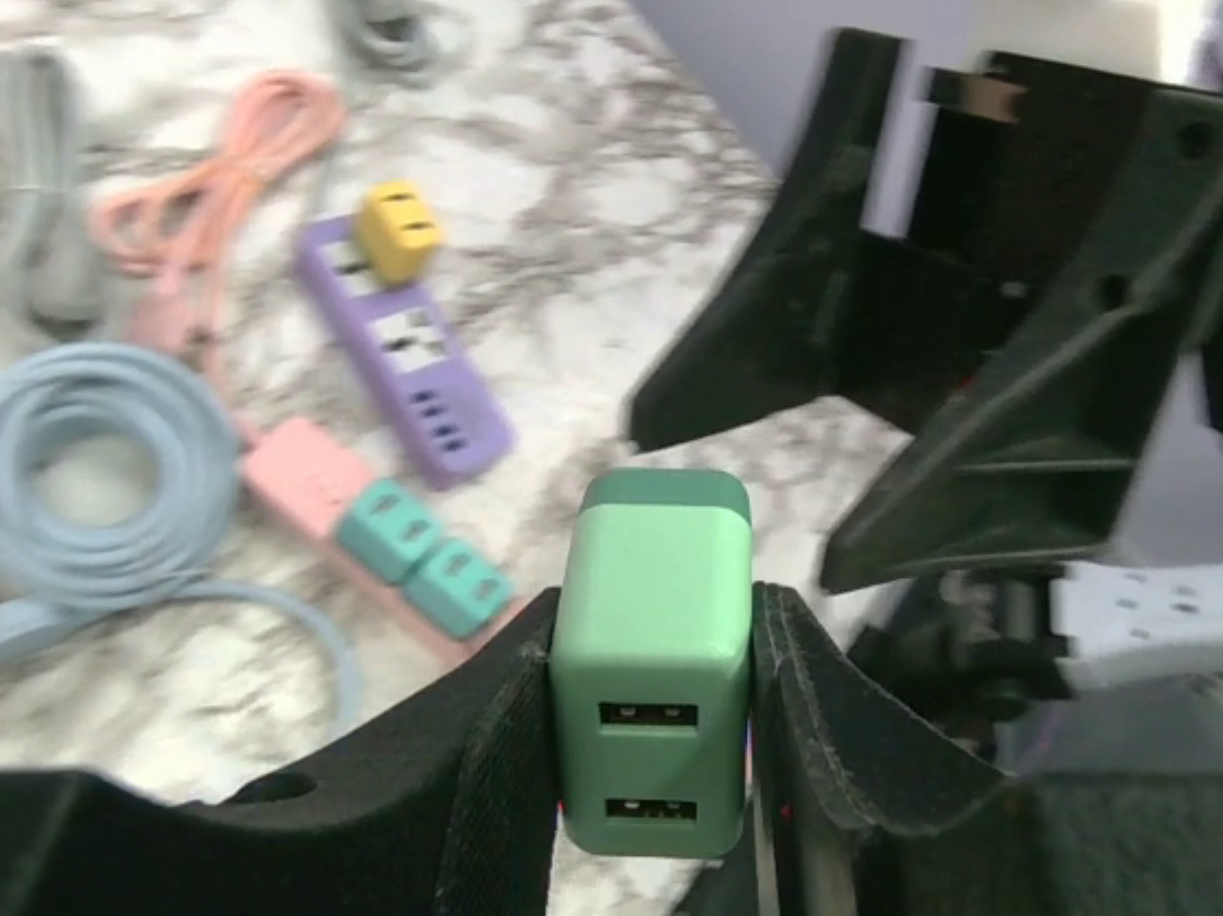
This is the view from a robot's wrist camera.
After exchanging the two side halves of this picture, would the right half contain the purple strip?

yes

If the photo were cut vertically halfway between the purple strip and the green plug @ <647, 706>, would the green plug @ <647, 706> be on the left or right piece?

right

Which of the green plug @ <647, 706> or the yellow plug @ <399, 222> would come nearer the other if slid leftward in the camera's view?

the green plug

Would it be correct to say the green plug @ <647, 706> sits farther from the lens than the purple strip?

no

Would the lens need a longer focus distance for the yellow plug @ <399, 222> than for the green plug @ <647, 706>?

yes

